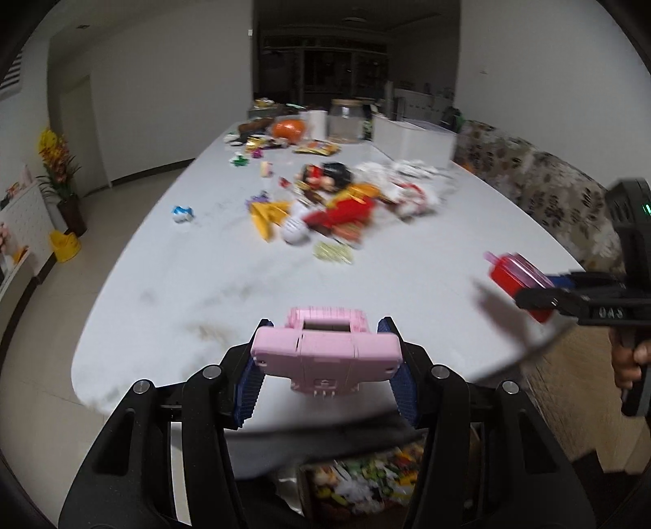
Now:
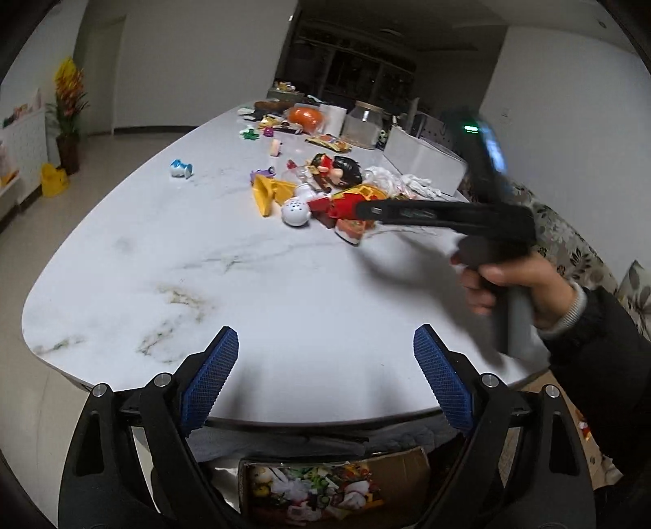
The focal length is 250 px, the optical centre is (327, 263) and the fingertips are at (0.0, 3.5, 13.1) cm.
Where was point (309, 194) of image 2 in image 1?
[303, 211]
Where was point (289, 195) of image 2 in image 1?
[285, 216]
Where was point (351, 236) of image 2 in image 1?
[350, 240]
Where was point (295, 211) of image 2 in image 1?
[293, 230]
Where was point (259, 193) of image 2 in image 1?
[258, 219]
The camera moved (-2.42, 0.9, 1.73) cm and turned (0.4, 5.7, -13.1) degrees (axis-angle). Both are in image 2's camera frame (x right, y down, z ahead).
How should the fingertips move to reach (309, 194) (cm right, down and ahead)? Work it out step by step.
Same point in image 1: (303, 211)
Lens distortion: small
Without the rotation = (303, 211) rotated by (-0.4, -5.7, 13.1) degrees = (290, 205)
Disparity in x = 290 - 309 = -19 px
Pixels from centre = 290 - 327 = -37 px
Depth = (focal length * move right - pixels from centre * move ahead) / disparity = (250 * (-2.42) - (-37) * 1.73) / (-19) = (-605 - (-64.01)) / (-19) = -540.99 / (-19) = 28.5 cm
Right of the camera ≈ -2.0 cm
Down from the camera ≈ -8.2 cm
From the fingertips = (right, down, depth) - fingertips = (-2.0, -8.2, 28.5) - (0.0, 3.5, 13.1) = (-2.0, -11.7, 15.4) cm
Between the fingers? no
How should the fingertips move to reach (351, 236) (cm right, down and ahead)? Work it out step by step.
Same point in image 1: (350, 240)
Lens distortion: small
Without the rotation = (350, 240) rotated by (-0.4, -5.7, 13.1) degrees = (330, 245)
Disparity in x = 330 - 351 = -21 px
Pixels from centre = 330 - 327 = 3 px
Depth = (focal length * move right - pixels from centre * move ahead) / disparity = (250 * (-2.42) - 3 * 1.73) / (-21) = (-605 - 5.19) / (-21) = -610.19 / (-21) = 29.1 cm
Right of the camera = (x - centre x) * depth / focal length = (351 - 327) * 29.1 / 250 = 2.8 cm
Down from the camera = (y - centre y) * depth / focal length = (236 - 263) * 29.1 / 250 = -3.1 cm
From the fingertips = (right, down, depth) - fingertips = (2.8, -3.1, 29.1) - (0.0, 3.5, 13.1) = (2.8, -6.6, 16.0) cm
Between the fingers? no
